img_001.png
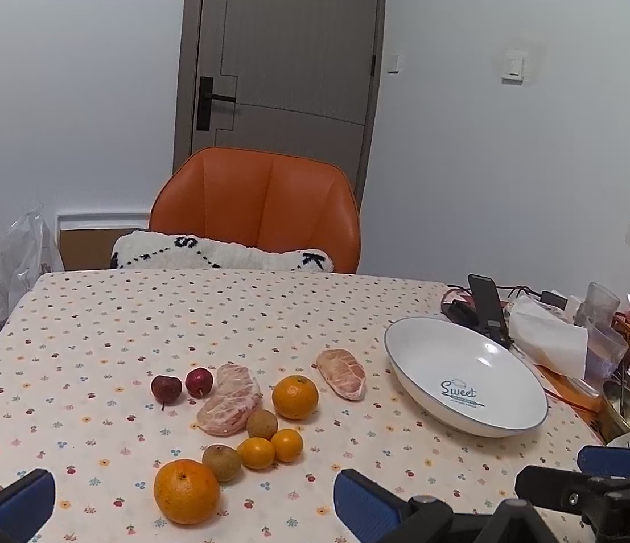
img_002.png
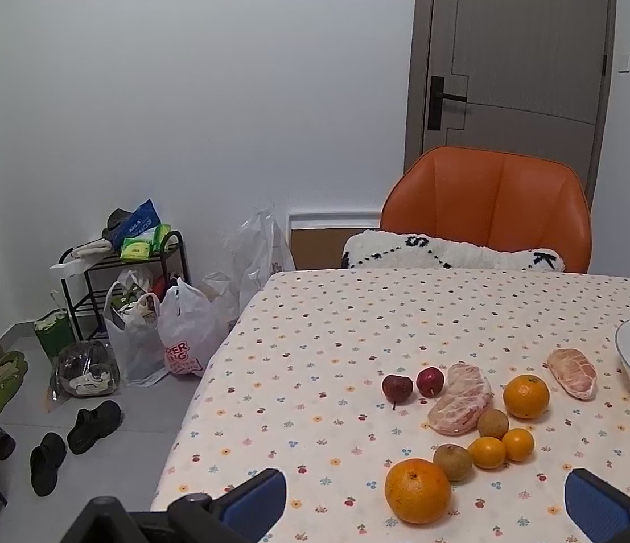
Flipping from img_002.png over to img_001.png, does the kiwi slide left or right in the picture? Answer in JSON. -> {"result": "left"}
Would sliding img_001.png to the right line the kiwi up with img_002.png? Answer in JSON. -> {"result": "yes"}
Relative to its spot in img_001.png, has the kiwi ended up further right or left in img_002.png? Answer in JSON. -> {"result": "right"}
